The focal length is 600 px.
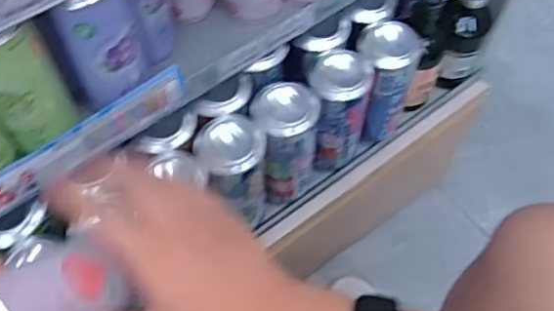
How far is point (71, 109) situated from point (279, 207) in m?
0.29

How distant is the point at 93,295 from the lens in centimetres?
37.2

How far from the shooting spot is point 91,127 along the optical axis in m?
0.49

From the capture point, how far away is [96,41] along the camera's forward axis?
0.44 metres

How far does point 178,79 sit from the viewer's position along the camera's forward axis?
526 mm

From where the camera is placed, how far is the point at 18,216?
1.701ft

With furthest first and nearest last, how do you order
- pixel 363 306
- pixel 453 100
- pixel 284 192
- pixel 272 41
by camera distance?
1. pixel 453 100
2. pixel 284 192
3. pixel 272 41
4. pixel 363 306

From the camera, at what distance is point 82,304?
14.32 inches

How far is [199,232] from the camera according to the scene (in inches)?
14.34

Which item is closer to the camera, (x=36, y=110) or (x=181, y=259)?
(x=181, y=259)

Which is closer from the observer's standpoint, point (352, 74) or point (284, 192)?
point (352, 74)

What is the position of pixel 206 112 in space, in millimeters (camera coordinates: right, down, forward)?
(-70, -43, 596)

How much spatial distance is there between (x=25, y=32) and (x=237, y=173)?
9.17 inches

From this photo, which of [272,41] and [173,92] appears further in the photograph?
[272,41]

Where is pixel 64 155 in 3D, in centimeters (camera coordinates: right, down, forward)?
(-17.5, 0.0, 49.6)

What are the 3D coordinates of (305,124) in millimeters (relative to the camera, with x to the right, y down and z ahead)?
(28, -32, 600)

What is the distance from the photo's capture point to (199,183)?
554 mm

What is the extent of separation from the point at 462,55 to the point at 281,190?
29.7 cm

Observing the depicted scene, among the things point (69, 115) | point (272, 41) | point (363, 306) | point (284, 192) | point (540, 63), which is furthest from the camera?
point (540, 63)

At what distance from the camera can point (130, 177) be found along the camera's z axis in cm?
38.3

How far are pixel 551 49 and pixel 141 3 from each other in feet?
3.54

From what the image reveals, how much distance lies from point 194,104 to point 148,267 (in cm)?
25.6

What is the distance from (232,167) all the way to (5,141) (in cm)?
19.8
